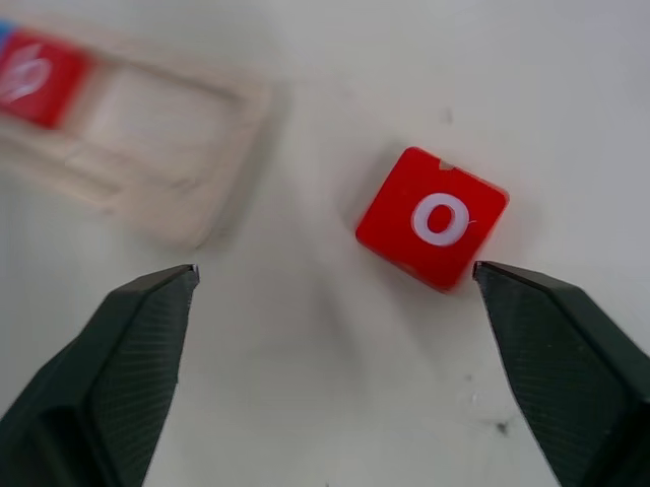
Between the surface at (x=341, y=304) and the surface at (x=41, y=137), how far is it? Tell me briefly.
About 13.8 cm, straight-line.
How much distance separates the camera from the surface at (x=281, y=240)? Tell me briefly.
14.8 cm, roughly.
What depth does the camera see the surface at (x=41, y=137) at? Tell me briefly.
About 16.1 cm.
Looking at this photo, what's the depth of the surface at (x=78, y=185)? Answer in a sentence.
The camera is 15.9 cm from the surface at (x=78, y=185).
